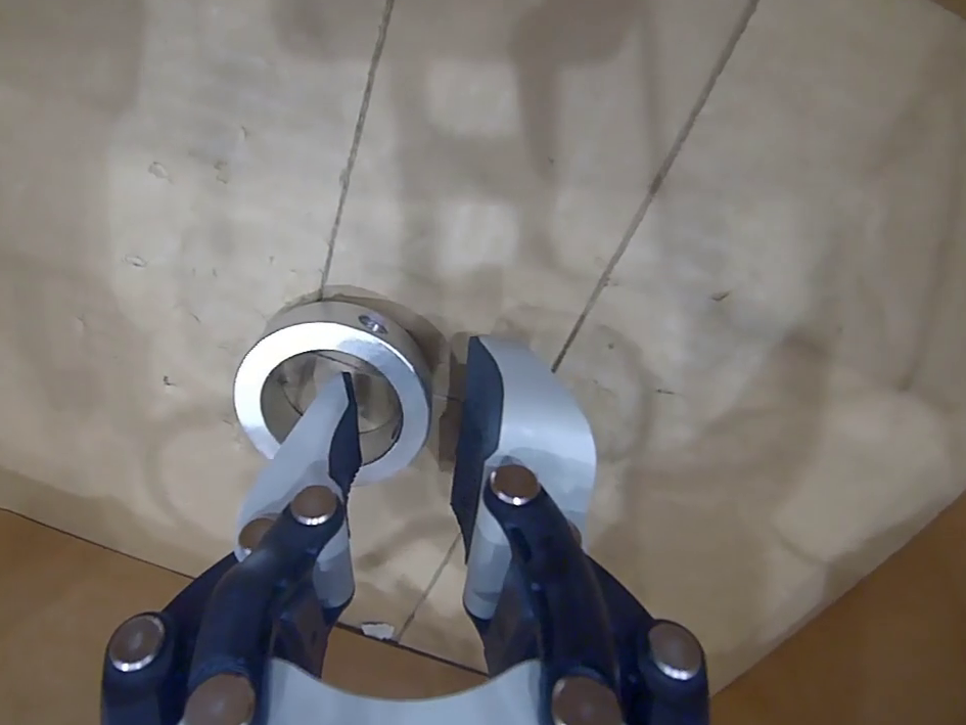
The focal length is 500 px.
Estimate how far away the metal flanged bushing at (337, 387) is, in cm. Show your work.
Real size: about 5.1 cm
Edges: (242, 361), (431, 413)
Apparent size = sqrt((431 - 242)^2 + (413 - 361)^2) = 196 px
Depth = focal length * real size / apparent size = 500 * 5.1 / 196 = 13.0 cm
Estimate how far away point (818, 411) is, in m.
0.125
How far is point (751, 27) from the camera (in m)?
0.091
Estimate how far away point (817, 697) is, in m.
0.145
